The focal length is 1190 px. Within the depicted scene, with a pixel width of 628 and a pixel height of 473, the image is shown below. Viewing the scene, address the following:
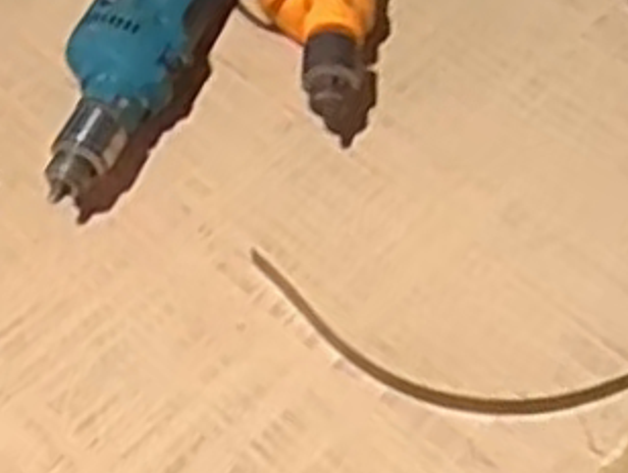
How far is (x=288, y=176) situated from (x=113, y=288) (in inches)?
5.56

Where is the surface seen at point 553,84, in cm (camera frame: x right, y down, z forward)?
(17.2, -10.9, 84.8)

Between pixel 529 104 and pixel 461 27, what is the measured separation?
0.296 feet

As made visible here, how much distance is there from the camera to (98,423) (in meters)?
0.731

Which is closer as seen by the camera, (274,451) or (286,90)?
(274,451)

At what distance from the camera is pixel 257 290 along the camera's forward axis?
30.39 inches

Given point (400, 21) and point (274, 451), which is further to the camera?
point (400, 21)

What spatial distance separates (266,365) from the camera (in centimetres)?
74.6

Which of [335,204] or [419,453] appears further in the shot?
[335,204]

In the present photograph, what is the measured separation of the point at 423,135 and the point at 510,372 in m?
0.191

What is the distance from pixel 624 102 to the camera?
83.3 cm

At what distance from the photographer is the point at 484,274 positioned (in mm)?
760

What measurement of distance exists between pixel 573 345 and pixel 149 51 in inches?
13.52

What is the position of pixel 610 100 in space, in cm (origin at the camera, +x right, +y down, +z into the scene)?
(20.9, -9.6, 83.5)

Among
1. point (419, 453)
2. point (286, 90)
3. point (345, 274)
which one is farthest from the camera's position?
point (286, 90)

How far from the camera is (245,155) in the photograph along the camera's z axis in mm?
830

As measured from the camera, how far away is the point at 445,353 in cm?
73.6

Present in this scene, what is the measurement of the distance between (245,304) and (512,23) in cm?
30.3

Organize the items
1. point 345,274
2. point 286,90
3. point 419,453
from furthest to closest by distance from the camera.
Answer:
point 286,90 → point 345,274 → point 419,453

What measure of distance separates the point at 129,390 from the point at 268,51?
287mm

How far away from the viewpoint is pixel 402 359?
738 millimetres

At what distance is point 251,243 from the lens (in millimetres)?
790

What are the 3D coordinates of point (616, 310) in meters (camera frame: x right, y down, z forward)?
(0.187, 0.046, 0.734)
